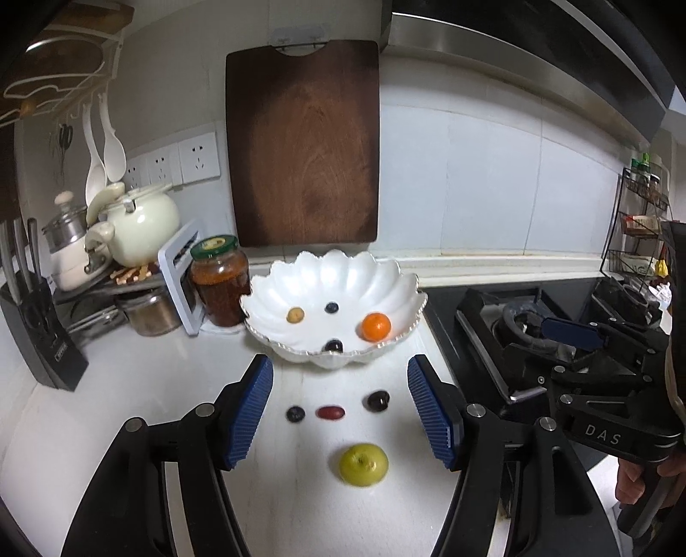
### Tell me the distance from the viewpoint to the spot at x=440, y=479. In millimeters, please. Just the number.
212

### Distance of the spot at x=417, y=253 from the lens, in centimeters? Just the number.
55.5

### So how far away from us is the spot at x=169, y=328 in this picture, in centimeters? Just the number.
42.2

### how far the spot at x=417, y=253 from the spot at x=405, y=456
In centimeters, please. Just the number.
42.0

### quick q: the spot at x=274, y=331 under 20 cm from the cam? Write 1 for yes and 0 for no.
0

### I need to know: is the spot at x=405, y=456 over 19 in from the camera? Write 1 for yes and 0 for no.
0

